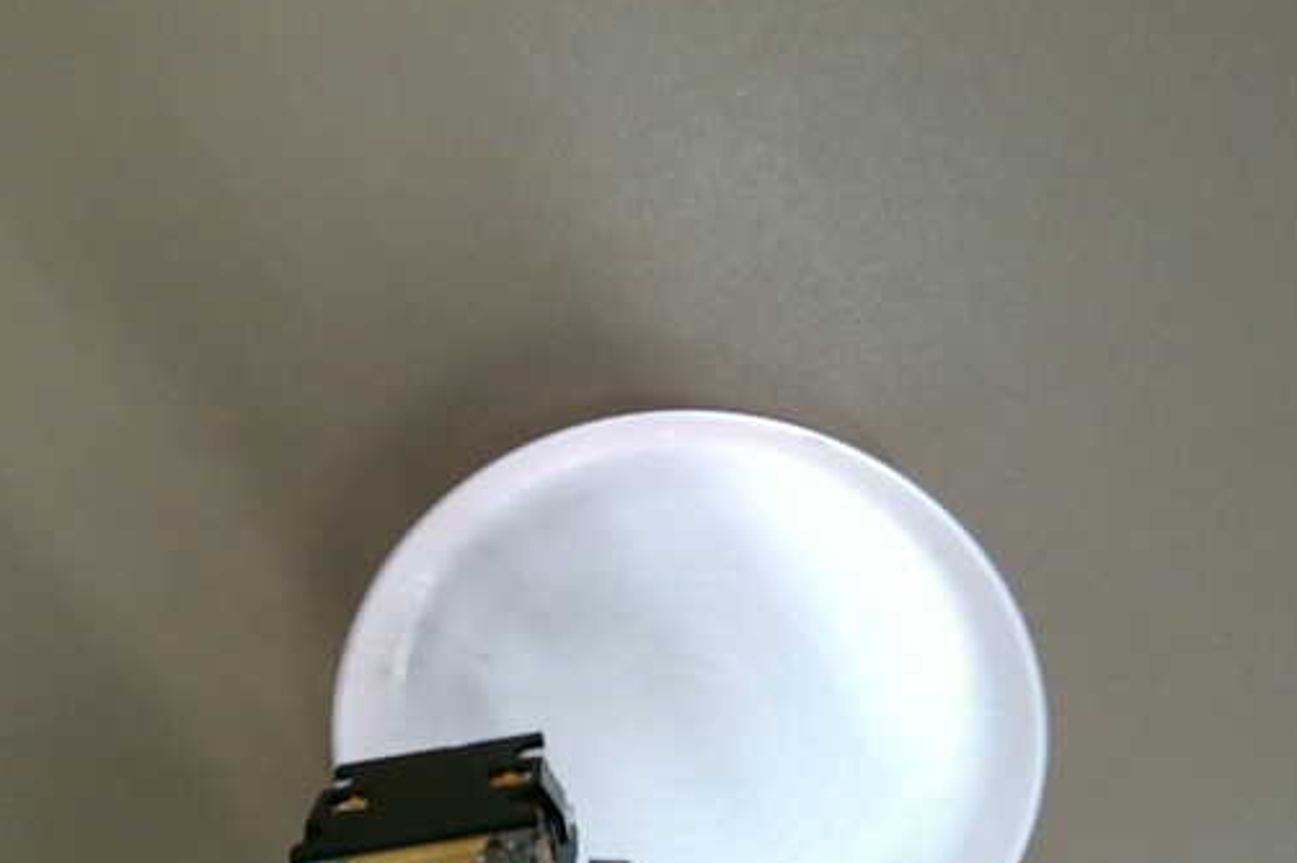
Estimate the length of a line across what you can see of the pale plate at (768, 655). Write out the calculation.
Actual span ≈ 17.8 cm
Edge pixels: (434, 507), (1017, 862)
Apparent span = √((1017 − 434)² + (862 − 507)²) = 683 px
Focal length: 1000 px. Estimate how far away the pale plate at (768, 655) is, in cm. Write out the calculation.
Depth = focal length × actual span ÷ apparent span = 1000 × 17.8 ÷ 683 = 26.1 cm
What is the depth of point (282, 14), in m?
0.25
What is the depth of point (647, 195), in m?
0.25
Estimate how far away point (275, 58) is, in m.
0.25
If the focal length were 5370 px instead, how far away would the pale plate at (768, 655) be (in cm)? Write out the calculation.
Depth = focal length × actual span ÷ apparent span = 5370 × 17.8 ÷ 683 = 140.0 cm
